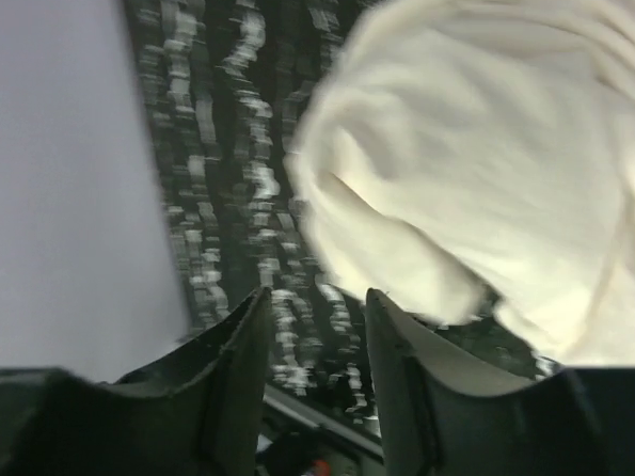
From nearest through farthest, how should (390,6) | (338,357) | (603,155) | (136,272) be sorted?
(603,155) → (390,6) → (338,357) → (136,272)

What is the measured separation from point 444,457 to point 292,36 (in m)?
0.402

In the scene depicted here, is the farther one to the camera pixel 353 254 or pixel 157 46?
pixel 157 46

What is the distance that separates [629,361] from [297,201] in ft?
1.052

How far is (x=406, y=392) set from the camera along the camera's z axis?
87 mm

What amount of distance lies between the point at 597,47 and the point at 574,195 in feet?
0.292

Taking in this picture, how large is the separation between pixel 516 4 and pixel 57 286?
626mm

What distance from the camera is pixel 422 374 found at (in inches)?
3.01

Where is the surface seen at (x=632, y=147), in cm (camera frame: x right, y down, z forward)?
(19.2, -5.5, 25.0)

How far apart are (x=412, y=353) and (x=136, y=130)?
0.637 meters

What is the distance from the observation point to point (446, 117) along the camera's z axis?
292mm

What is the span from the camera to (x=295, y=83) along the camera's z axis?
0.410 metres

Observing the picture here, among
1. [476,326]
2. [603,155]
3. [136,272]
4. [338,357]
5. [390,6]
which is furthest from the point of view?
[136,272]

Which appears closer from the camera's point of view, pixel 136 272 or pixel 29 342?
pixel 29 342

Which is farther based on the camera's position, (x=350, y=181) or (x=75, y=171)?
(x=75, y=171)

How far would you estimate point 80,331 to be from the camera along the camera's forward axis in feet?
2.036

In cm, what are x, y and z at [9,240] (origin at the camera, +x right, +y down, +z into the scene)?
(-39.3, 0.4, 53.2)

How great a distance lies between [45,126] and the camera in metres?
0.537

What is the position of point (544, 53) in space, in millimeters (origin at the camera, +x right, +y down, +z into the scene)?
(146, -119, 267)

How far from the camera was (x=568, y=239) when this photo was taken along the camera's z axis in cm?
25.4

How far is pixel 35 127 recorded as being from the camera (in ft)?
1.737

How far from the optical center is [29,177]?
0.535 meters

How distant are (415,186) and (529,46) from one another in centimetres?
11.6
